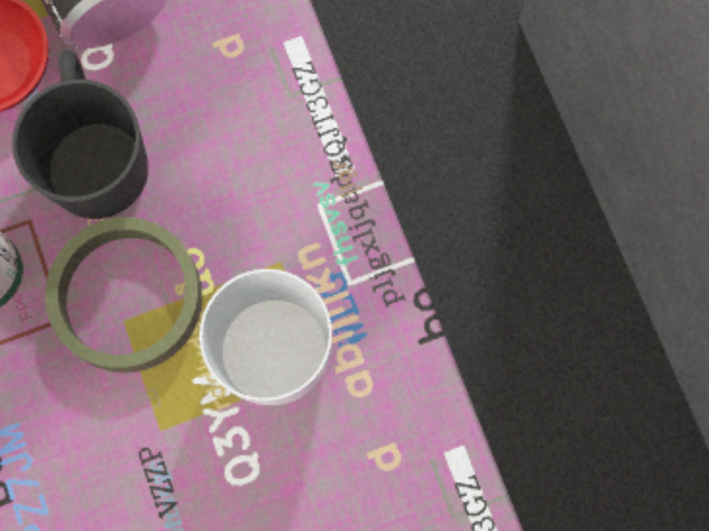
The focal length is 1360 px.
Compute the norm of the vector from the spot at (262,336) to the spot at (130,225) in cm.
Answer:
10.4
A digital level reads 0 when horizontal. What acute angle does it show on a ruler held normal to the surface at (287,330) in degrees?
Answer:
90
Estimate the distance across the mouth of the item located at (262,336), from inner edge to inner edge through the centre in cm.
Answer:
7.1
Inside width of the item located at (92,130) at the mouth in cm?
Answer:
6.9
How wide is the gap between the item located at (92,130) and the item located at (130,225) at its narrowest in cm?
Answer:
0.6
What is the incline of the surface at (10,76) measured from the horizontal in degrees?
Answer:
1
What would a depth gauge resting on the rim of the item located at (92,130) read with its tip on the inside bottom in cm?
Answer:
6.3
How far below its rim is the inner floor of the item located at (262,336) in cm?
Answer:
6.5
